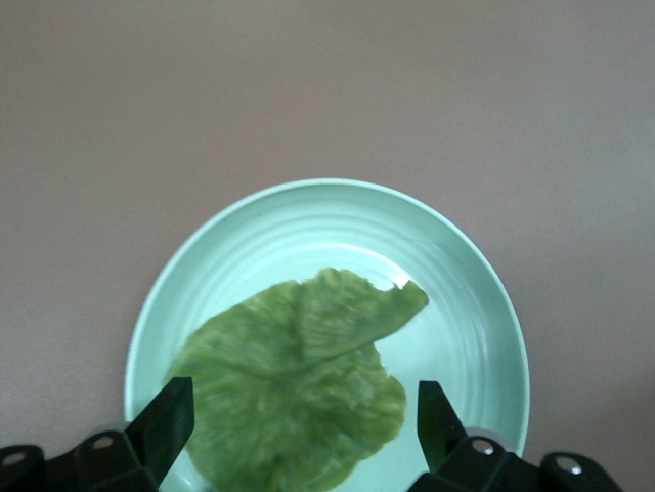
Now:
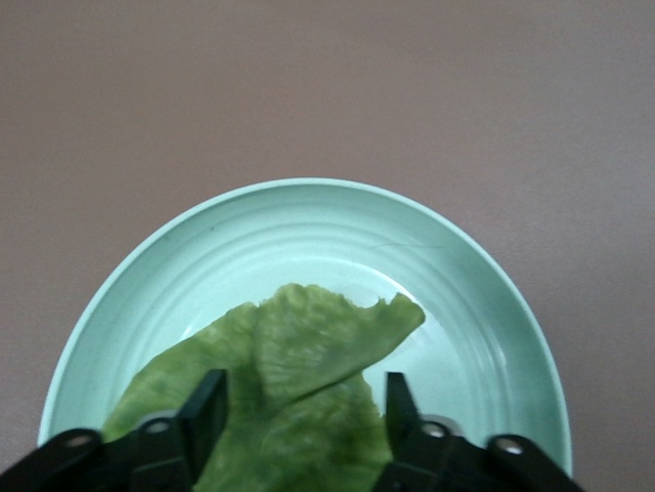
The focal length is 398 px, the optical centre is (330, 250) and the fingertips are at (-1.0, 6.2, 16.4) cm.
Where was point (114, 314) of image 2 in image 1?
[178, 281]
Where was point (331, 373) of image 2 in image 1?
[357, 341]
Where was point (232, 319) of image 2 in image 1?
[277, 292]
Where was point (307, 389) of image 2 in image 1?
[337, 352]
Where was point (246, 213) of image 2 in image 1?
[288, 203]
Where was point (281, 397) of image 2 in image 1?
[318, 356]
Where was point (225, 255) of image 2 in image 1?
[267, 237]
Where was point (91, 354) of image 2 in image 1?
[161, 313]
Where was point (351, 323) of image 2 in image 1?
[373, 302]
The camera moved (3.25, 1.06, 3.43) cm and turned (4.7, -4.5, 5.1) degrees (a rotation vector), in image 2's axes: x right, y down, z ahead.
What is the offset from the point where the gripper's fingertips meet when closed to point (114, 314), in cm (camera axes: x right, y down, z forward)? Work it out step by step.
Match in image 1: (178, 281)
Lens distortion: small
Corrected for the turn = (178, 281) rotated by (-4.7, 4.5, -5.1) degrees = (216, 325)
Disparity in x = 216 - 114 = 102 px
Pixels from centre = 216 - 330 = -114 px
Depth = (focal length × move right - pixels from centre × move ahead) / disparity = (398 × 3.25 - (-114) × 3.43) / 102 = (1293.5 - (-391.02)) / 102 = 1684.52 / 102 = 16.5 cm
Right of the camera ≈ -9.1 cm
Down from the camera ≈ 2.7 cm
From the fingertips = (right, down, depth) - fingertips = (-9.1, 2.7, 16.5) - (-1.0, 6.2, 16.4) = (-8.1, -3.5, 0.1) cm
If I closed now, would that point be between the fingertips? no
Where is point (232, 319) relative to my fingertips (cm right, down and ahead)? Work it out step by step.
Match in image 1: (277, 292)
Lens distortion: small
Corrected for the turn = (277, 292) rotated by (-4.7, 4.5, -5.1) degrees = (313, 328)
Disparity in x = 313 - 232 = 81 px
Pixels from centre = 313 - 330 = -17 px
Depth = (focal length × move right - pixels from centre × move ahead) / disparity = (398 × 3.25 - (-17) × 3.43) / 81 = (1293.5 - (-58.31)) / 81 = 1351.81 / 81 = 16.7 cm
Right of the camera = (x - centre x) × depth / focal length = (232 - 330) × 16.7 / 398 = -4.1 cm
Down from the camera = (y - centre y) × depth / focal length = (319 - 250) × 16.7 / 398 = 2.9 cm
From the fingertips = (right, down, depth) - fingertips = (-4.1, 2.9, 16.7) - (-1.0, 6.2, 16.4) = (-3.1, -3.3, 0.3) cm
If I closed now, would that point be between the fingertips? no
